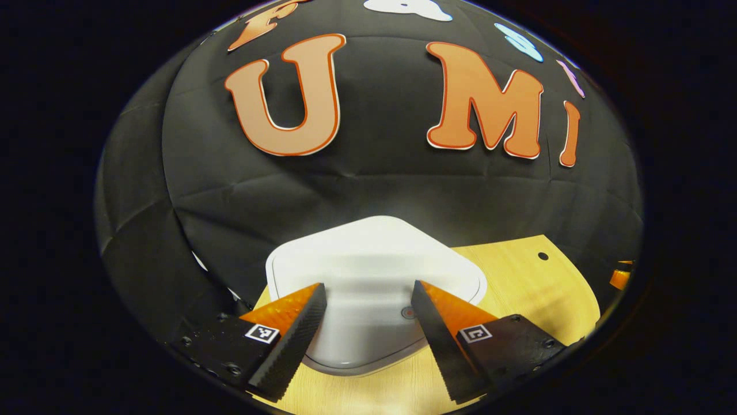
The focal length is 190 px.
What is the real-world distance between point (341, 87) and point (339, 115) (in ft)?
0.238

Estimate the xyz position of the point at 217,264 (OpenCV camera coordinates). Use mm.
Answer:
(-624, 240, 540)

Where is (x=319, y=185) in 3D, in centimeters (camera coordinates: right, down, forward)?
(-12.5, -7.7, 44.8)

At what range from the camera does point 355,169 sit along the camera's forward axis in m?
0.417

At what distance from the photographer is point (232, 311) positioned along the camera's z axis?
0.553 meters

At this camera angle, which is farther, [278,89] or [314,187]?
[314,187]

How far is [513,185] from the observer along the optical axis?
1.436 feet

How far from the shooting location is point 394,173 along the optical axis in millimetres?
425

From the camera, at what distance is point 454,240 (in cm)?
58.5

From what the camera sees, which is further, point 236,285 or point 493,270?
point 236,285

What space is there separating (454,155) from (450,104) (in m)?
0.139

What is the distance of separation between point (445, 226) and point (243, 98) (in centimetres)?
70.0

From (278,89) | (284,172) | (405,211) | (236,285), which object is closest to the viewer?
(278,89)

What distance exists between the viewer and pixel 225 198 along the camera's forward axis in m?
0.443

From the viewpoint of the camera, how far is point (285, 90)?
287mm

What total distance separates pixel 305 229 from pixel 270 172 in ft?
0.731

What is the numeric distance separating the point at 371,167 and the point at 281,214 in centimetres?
30.3

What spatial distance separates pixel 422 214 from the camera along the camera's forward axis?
1.654ft

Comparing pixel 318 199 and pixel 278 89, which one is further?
pixel 318 199

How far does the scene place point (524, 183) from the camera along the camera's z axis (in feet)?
1.409

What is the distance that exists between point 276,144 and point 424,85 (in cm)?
36.2

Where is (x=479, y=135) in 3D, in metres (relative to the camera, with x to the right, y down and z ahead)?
(0.261, -0.209, 0.346)

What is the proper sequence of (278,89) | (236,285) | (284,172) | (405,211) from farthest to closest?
(236,285) > (405,211) > (284,172) > (278,89)
